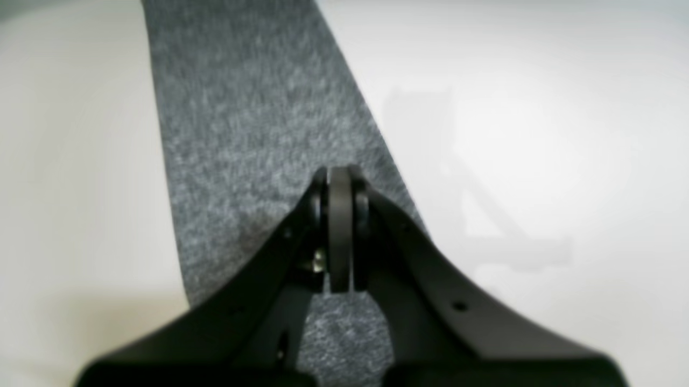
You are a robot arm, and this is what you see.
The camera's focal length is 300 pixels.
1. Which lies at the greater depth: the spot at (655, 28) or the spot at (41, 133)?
The spot at (41, 133)
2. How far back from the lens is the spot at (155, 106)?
18.7 centimetres
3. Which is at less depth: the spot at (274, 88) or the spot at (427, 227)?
The spot at (427, 227)
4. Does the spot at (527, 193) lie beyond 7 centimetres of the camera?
Yes
